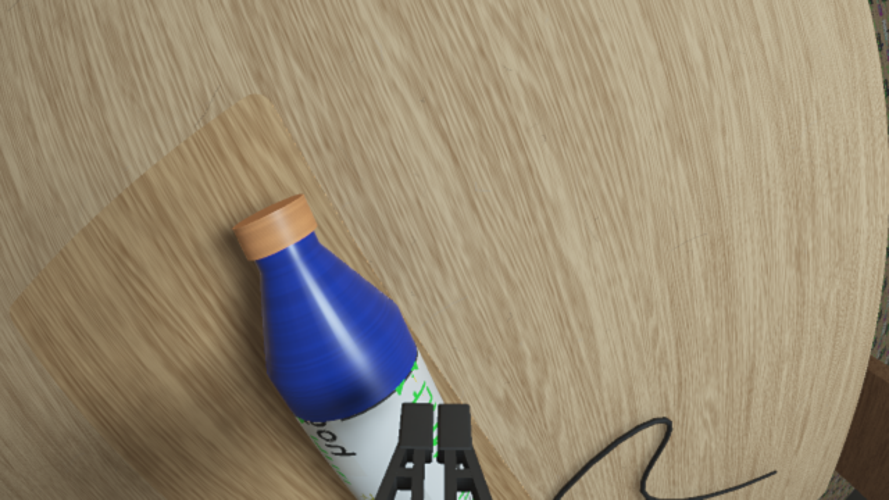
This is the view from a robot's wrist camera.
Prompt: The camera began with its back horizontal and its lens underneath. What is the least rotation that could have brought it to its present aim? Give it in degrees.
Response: 20 degrees.

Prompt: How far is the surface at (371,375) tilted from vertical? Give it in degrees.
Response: 62 degrees.

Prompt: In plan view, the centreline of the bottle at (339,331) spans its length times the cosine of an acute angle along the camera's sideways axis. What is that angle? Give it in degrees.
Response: 70 degrees.

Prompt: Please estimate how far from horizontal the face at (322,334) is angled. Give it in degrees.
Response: 28 degrees.

